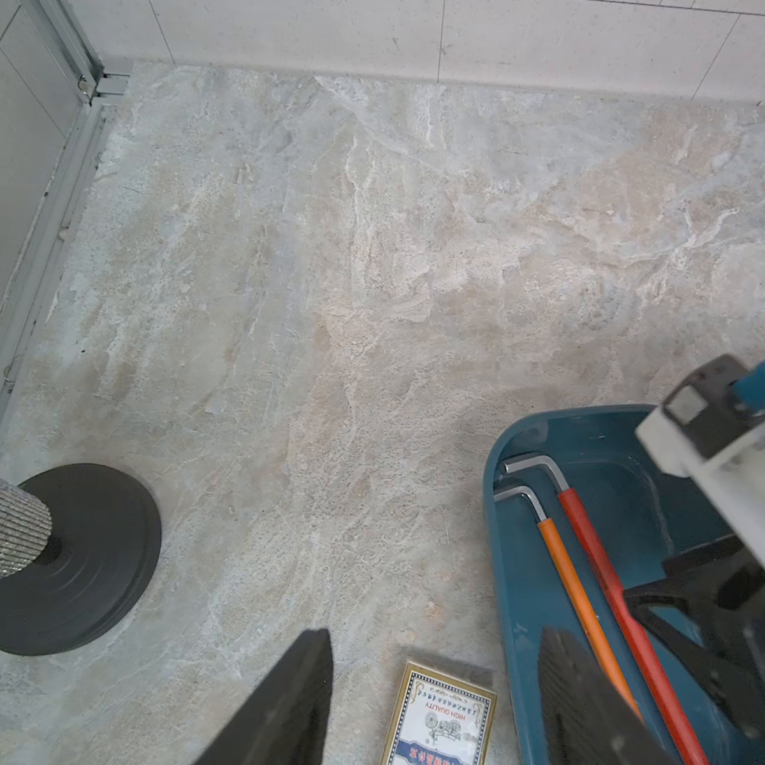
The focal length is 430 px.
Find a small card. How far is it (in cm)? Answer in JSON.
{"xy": [445, 710], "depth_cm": 25.4}
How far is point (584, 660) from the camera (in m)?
0.078
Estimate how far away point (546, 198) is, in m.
0.437
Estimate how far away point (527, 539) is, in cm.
31.2
